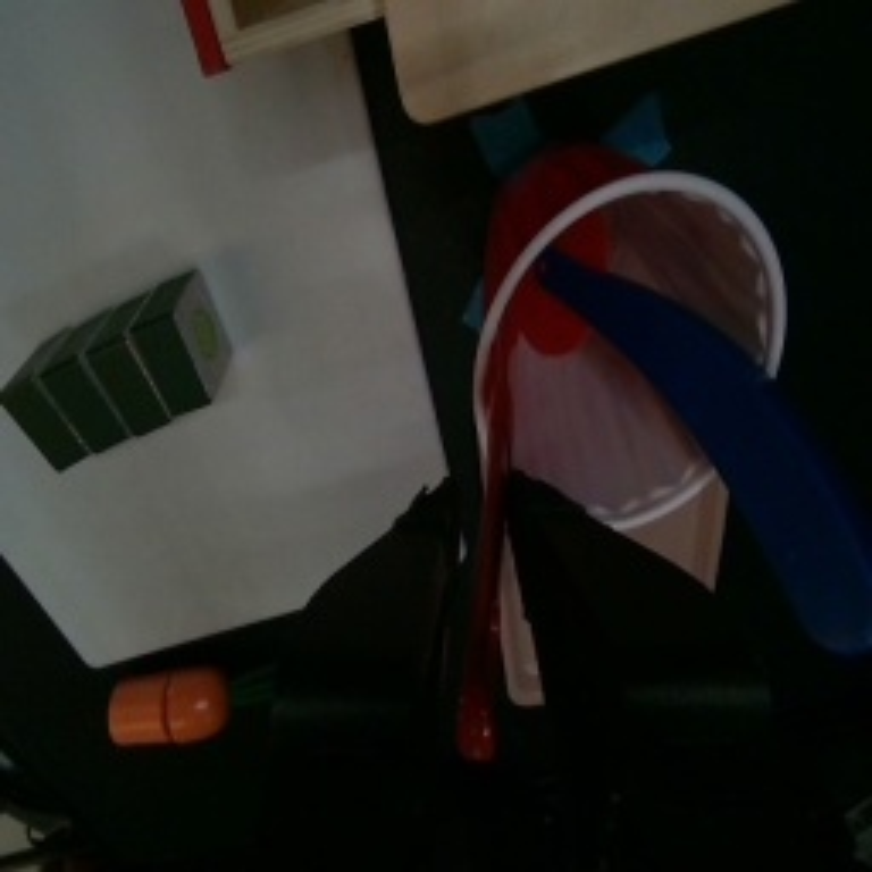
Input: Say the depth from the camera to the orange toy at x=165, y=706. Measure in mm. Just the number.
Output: 361
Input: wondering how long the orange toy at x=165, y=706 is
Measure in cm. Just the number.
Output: 8.0
